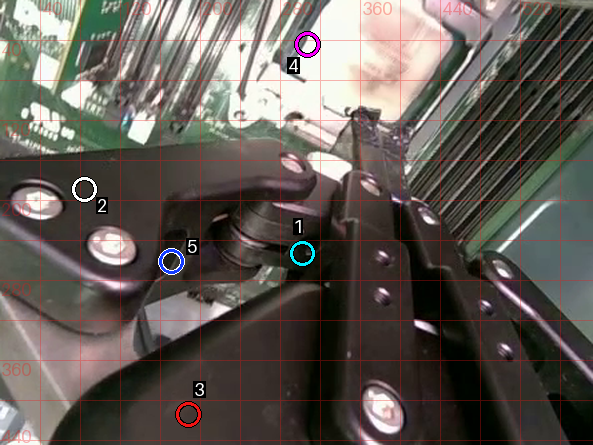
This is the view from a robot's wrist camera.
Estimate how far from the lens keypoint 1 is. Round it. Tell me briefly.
Close to 4 inches.

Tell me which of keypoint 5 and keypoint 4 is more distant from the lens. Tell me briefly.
Keypoint 4 is more distant.

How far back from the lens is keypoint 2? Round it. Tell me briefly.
The depth is 3 inches.

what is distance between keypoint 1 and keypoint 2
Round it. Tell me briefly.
Estimated: 2 inches.

